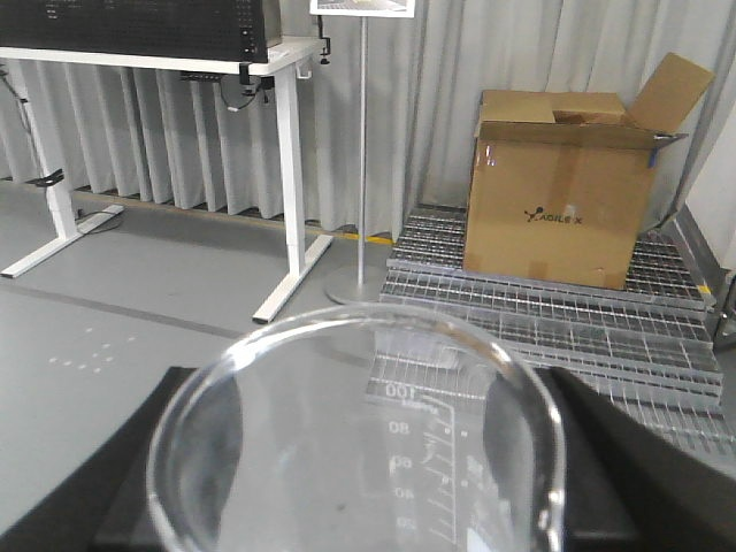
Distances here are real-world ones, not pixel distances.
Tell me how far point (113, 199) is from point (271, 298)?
123.9 centimetres

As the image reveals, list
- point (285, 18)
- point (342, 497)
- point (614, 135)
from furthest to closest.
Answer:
point (285, 18), point (614, 135), point (342, 497)

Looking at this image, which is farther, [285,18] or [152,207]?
[152,207]

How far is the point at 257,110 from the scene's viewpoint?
92.05 inches

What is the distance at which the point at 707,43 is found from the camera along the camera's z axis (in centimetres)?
183.9

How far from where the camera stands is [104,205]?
268.6 cm

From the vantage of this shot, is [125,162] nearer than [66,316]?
No

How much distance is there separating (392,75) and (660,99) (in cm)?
90.5

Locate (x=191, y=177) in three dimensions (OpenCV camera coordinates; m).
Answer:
(-0.796, -0.363, 2.589)

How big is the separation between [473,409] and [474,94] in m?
2.21

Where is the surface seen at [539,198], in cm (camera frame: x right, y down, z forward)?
(50.4, -17.2, 165.4)

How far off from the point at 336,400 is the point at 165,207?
9.004 feet

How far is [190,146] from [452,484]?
101.83 inches

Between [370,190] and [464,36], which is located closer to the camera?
[464,36]

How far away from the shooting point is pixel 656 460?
0.08m

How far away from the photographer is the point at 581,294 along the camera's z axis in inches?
68.87

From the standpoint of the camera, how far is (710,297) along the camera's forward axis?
174.9 cm

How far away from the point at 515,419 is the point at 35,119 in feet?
8.08

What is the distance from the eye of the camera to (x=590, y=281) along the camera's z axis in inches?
68.69

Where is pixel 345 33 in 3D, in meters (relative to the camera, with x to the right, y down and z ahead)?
(-0.078, -0.833, 2.122)

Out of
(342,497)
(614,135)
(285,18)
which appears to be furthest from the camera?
(285,18)

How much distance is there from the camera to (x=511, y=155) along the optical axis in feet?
5.29

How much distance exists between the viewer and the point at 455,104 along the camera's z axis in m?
2.22
